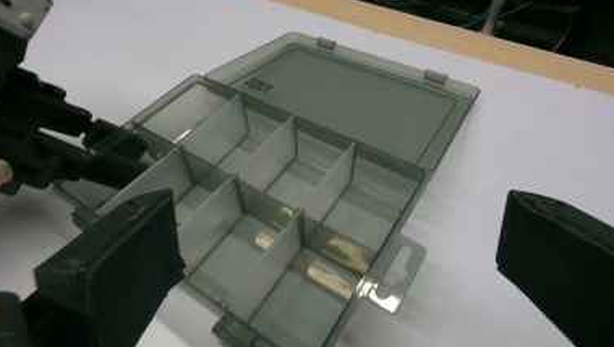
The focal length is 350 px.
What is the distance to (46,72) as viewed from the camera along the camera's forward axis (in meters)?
0.36

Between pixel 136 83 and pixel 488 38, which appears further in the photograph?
pixel 488 38

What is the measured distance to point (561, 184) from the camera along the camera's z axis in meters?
0.25

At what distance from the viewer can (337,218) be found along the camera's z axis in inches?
9.39

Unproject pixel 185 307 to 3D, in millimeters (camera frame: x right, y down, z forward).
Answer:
(-71, 78, 203)

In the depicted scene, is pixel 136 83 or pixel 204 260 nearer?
pixel 204 260

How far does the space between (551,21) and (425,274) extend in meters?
1.90

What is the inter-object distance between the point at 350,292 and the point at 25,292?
19.8 cm

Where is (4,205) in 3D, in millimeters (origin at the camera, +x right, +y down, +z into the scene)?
(-222, 23, 255)

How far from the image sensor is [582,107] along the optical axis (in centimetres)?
30.0

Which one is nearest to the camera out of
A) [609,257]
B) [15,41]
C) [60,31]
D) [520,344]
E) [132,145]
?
[609,257]

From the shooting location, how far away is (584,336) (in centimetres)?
6.9

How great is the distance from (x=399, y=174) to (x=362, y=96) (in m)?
0.12

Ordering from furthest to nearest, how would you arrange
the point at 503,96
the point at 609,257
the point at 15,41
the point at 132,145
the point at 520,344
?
the point at 503,96 → the point at 132,145 → the point at 520,344 → the point at 15,41 → the point at 609,257

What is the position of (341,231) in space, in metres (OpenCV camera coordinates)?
(0.022, 0.038, 0.232)

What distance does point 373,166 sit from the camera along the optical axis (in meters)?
0.23

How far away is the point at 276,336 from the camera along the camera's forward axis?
191mm

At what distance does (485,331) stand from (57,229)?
0.28m

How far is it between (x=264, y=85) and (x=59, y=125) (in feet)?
0.52

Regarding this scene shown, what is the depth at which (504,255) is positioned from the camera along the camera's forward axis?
90 millimetres

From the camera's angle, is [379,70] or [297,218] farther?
[379,70]

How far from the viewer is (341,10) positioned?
0.47 meters

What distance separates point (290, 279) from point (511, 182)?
173 mm
